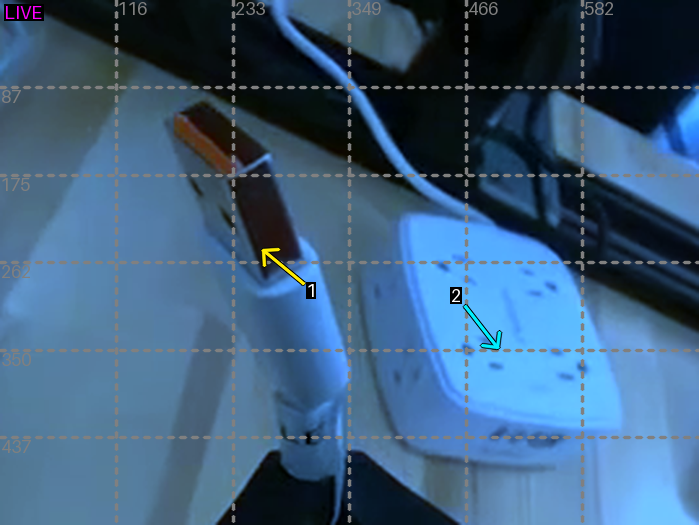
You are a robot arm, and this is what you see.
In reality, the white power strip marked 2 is 0.108 m wide.
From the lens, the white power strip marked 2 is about 0.358 m away.
